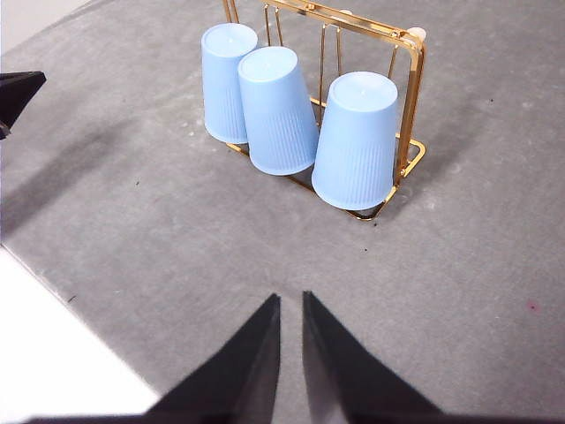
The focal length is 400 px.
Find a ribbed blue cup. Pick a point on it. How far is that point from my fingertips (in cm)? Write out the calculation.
Where the fingertips would meet: pixel (292, 306), depth ≈ 12.3 cm
Ribbed blue cup: pixel (351, 176), depth ≈ 35.1 cm
Ahead = object depth - fingertip depth = 35.1 - 12.3 = 22.8 cm
Right of the fingertips ≈ 5.4 cm
Down from the fingertips ≈ -6.0 cm
Total distance = √(ahead² + right² + down²) = √(22.8² + 5.4² + (-6.0)²) = 24.2 cm
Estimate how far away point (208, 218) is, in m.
0.459
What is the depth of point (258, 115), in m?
0.367
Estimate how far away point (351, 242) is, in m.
0.414
